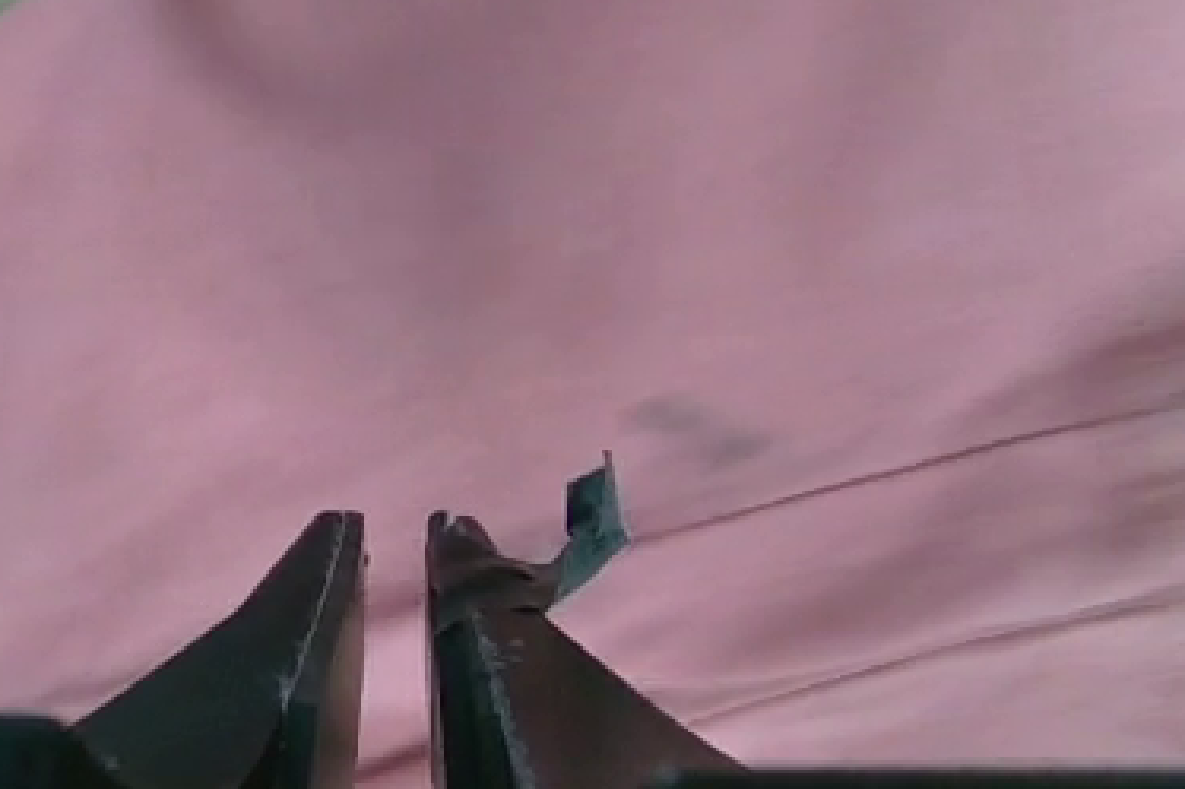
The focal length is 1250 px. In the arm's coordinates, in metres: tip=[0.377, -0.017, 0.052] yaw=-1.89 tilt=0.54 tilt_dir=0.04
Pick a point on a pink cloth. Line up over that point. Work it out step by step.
Pink cloth: at (743, 99)
Spot straight below the gripper: (449, 427)
Offset right in the picture: about 0.037 m
Offset up in the picture: about 0.049 m
Picture right, in the arm's axes = (cos(yaw), sin(yaw)) = (cos(-1.89), sin(-1.89)) = (-0.314, -0.949)
Picture up, in the arm's axes = (-sin(yaw), cos(yaw)) = (0.949, -0.314)
Move = offset right * picture right + offset up * picture up = 0.037 * (-0.314, -0.949) + 0.049 * (0.949, -0.314) = (0.035, -0.050) m
New position = tip + move = (0.377, -0.017) + (0.035, -0.050) = (0.412, -0.067) m
Distance to move = sqrt(0.035^2 + (-0.050)^2) = 0.061 m
Lined up before the move (within 0.02 m)? 0.061 >= 0.02, so no
